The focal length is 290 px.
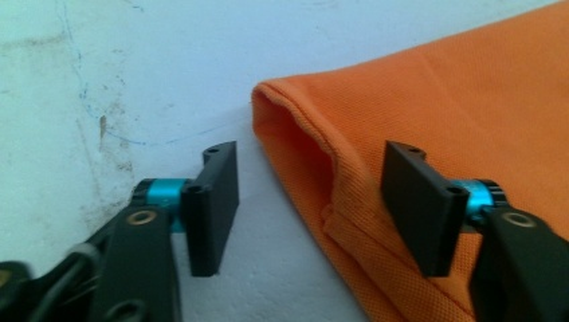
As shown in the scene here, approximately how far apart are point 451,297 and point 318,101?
0.248 ft

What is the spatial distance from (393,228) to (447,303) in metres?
0.023

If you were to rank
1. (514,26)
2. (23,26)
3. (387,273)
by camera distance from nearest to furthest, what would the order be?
(387,273)
(23,26)
(514,26)

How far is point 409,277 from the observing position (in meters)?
0.081

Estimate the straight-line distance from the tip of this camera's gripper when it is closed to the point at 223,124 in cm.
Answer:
4.2

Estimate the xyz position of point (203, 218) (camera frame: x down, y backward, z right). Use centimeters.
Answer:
(1.3, -6.8, -1.9)

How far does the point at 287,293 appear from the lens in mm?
94

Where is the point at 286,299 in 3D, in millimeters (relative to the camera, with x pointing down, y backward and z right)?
(45, -93, 1)

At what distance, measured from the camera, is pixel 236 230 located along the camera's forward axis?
4.05 inches

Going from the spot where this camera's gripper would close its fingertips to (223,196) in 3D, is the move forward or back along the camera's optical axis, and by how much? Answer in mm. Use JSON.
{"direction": "back", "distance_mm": 33}

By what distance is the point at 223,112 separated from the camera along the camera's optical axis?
0.420 ft

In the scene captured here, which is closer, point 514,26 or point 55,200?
point 55,200

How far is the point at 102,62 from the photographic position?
135mm

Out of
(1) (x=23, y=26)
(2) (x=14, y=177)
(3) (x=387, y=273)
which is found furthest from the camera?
(1) (x=23, y=26)

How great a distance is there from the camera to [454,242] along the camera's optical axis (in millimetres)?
70

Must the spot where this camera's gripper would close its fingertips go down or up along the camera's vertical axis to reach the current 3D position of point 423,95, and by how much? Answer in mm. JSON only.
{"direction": "up", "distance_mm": 32}

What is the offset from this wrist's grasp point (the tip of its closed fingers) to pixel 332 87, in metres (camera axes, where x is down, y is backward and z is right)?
(-0.031, -0.006, 0.009)

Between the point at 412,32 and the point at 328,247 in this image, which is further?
the point at 412,32

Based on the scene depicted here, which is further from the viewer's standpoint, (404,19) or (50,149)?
(404,19)

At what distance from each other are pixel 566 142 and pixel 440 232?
0.108 m

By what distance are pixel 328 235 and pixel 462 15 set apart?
18.1cm

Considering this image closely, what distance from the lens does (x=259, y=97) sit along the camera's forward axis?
0.343ft

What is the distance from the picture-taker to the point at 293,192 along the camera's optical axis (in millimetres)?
103

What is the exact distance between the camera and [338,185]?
0.091 m

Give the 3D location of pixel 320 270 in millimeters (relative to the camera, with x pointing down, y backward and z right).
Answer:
(37, -99, 12)

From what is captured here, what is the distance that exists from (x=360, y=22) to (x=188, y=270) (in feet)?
0.524

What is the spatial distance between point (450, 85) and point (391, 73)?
0.032 metres
